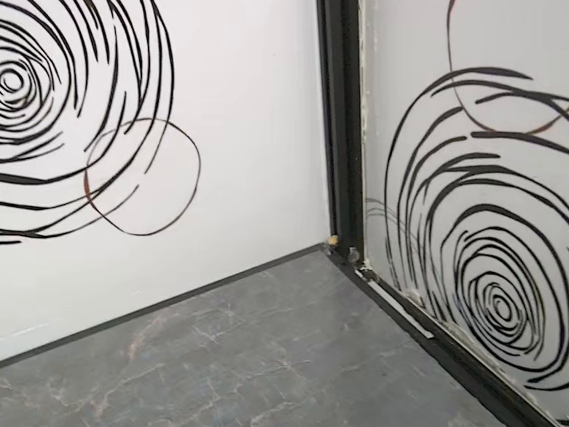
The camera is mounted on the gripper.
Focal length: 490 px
- what depth is the spot at (282,426) at
(Unit: m) Return JSON.
- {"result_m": 0.359}
- is the spot at (377,25) behind the spot at (463,398) depth-wise
Return JSON.
- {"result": true}
- The spot at (282,426) from the spot at (463,398), distance (m)? Return JSON.
- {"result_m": 0.132}
- I'm trying to figure out if the spot at (434,228) or the spot at (482,124) is closer to the camera. Which? Return JSON.
- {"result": "spot at (482,124)"}
- Are the camera and the spot at (157,173) separated by more than 0.64 metres? Return JSON.
- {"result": false}
- Between the spot at (157,173) and the spot at (256,130), how far is it (m)? Return JSON.
- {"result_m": 0.114}
- Need depth of the spot at (256,130) from the camera. (Unit: m) Return JSON.
- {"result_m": 0.532}
- how far away is the spot at (377,25) from the spot at (434,228)
(Unit: m) Return JSON.
- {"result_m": 0.180}
